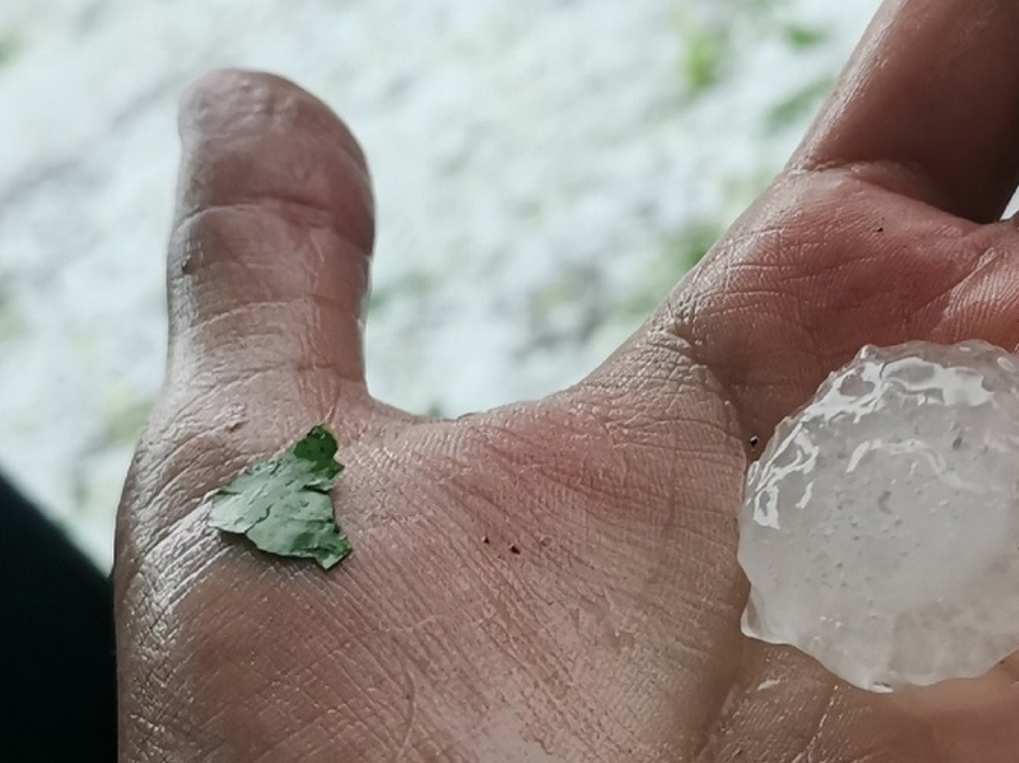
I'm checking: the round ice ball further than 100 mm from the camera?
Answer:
Yes.
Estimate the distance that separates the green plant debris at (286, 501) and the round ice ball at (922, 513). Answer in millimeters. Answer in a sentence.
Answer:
From the green plant debris at (286, 501) to the round ice ball at (922, 513) it is 68 mm.
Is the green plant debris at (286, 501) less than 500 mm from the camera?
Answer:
Yes.
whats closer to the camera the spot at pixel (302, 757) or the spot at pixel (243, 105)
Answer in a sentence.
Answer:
Of the two, the spot at pixel (302, 757) and the spot at pixel (243, 105), the one nearest the camera is the spot at pixel (302, 757).
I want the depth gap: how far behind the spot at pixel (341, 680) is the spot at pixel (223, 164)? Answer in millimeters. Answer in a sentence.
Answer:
The distance from the camera to the spot at pixel (223, 164) exceeds that to the spot at pixel (341, 680) by 39 mm.
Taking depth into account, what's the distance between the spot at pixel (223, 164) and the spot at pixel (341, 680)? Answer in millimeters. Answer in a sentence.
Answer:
The spot at pixel (223, 164) and the spot at pixel (341, 680) sit about 73 mm from each other.
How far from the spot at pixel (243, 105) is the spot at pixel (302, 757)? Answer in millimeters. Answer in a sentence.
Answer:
distance from the spot at pixel (302, 757) to the spot at pixel (243, 105) is roughly 89 mm
